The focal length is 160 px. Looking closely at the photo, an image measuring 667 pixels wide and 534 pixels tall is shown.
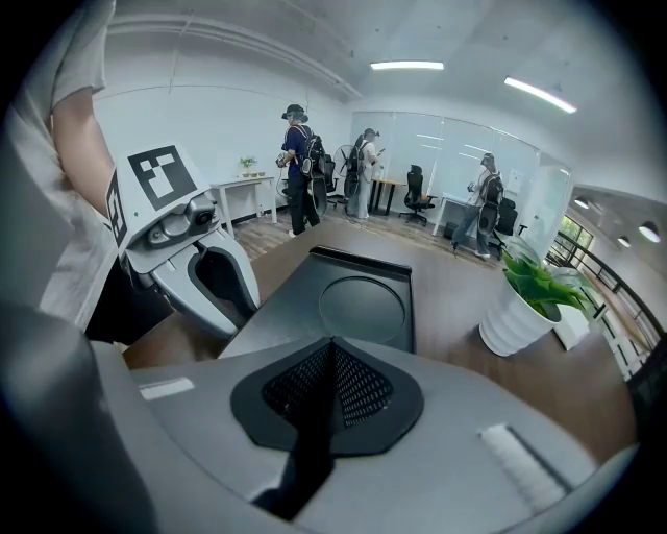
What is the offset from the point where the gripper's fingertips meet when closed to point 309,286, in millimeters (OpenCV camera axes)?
(-20, -26, 58)

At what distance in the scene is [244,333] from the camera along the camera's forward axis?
4.39 inches

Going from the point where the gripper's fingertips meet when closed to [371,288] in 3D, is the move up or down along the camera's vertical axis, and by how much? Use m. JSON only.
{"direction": "up", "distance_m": 0.023}

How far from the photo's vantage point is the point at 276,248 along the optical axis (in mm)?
360

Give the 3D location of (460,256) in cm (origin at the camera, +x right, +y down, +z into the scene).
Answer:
(193.4, -7.1, 205.8)

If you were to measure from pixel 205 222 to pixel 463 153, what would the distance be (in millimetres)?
3992

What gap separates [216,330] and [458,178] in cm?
396.0

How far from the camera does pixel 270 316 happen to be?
0.421ft

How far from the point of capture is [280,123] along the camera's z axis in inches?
84.23

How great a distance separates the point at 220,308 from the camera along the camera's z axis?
0.404 feet

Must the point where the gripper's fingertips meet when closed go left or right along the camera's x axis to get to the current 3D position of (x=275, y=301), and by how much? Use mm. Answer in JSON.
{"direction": "left", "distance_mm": 49}

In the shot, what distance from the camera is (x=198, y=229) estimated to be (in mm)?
126

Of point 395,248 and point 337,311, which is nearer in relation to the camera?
point 337,311

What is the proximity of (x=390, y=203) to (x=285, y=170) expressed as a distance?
7.582 feet

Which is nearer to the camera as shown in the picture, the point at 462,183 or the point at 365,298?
the point at 365,298

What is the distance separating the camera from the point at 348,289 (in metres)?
0.16

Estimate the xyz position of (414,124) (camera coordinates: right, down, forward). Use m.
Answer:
(1.688, -2.877, 2.507)

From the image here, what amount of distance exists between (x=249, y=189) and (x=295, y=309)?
110.46 inches

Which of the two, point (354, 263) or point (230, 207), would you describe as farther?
point (230, 207)

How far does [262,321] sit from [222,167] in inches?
105.24

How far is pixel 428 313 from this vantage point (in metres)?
0.22

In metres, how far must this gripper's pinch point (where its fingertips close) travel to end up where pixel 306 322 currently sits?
0.03

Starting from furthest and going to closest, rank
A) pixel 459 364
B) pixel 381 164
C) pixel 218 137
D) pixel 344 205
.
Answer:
pixel 344 205 > pixel 381 164 > pixel 218 137 > pixel 459 364

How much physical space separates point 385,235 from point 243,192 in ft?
7.79

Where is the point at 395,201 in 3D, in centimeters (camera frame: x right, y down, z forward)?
(142.7, -137.6, 343.5)

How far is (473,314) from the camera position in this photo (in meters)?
0.22

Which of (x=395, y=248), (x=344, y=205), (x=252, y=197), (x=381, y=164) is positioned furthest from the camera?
(x=344, y=205)
